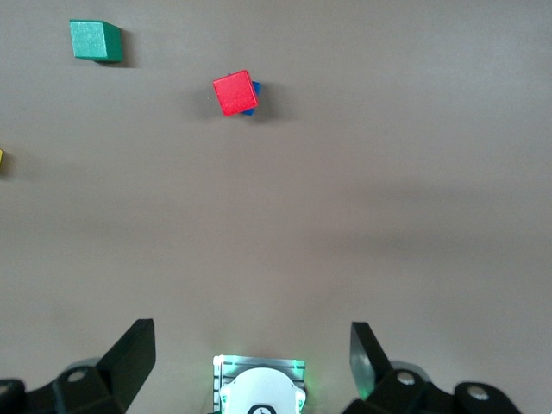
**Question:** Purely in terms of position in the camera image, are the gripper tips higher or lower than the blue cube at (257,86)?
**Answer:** lower

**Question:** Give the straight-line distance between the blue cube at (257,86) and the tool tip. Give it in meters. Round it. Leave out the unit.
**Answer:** 0.41

